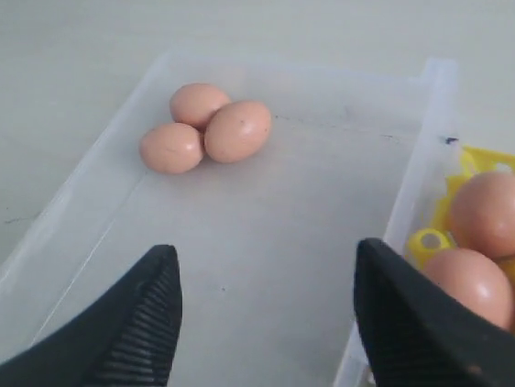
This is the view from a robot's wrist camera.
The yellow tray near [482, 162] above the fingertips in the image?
Yes.

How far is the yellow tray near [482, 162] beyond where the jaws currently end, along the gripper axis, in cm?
Looks like 15.1 cm.

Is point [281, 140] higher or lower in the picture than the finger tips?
In the picture, point [281, 140] appears higher than the finger tips.

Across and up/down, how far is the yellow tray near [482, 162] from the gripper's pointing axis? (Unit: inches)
The gripper should go 5.3 in right and 1.2 in down.

